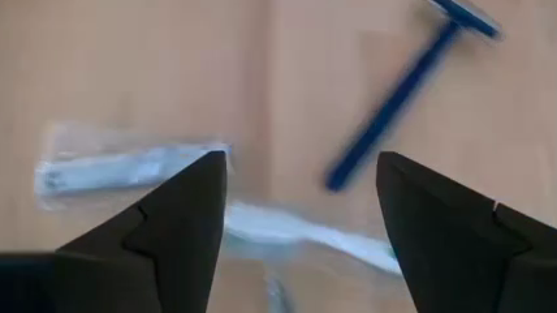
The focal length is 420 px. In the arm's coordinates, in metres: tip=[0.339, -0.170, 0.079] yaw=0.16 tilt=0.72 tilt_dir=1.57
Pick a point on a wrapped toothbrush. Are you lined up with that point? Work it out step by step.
Wrapped toothbrush: pixel (302, 238)
Going straight down, the gripper lands at: (269, 205)
Error right in the image ≈ 0.013 m
Error up in the image ≈ -0.013 m
Image right, in the arm's axes = (cos(yaw), sin(yaw)) = (cos(0.16), sin(0.16)) = (0.987, 0.159)
Image up, in the arm's axes = (-sin(yaw), cos(yaw)) = (-0.159, 0.987)
Move = error right · image right + error up · image up = 0.013 · (0.987, 0.159) + (-0.013) · (-0.159, 0.987) = (0.015, -0.011) m
Target = tip + move = (0.339, -0.170) + (0.015, -0.011) = (0.354, -0.181) m
Length of the move = √(0.015² + (-0.011)²) = 0.019 m
Lined up (within 0.02 m)? 0.019 < 0.02, so yes
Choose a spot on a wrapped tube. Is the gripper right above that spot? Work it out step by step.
Wrapped tube: pixel (113, 168)
Going straight down, the gripper lands at: (269, 205)
Error right in the image ≈ -0.065 m
Error up in the image ≈ 0.013 m
Image right, in the arm's axes = (cos(yaw), sin(yaw)) = (cos(0.16), sin(0.16)) = (0.987, 0.159)
Image up, in the arm's axes = (-sin(yaw), cos(yaw)) = (-0.159, 0.987)
Move = error right · image right + error up · image up = -0.065 · (0.987, 0.159) + 0.013 · (-0.159, 0.987) = (-0.066, 0.002) m
Target = tip + move = (0.339, -0.170) + (-0.066, 0.002) = (0.273, -0.168) m
Length of the move = √((-0.066)² + 0.002²) = 0.066 m
Lined up (within 0.02 m)? 0.066 ≥ 0.02, so no
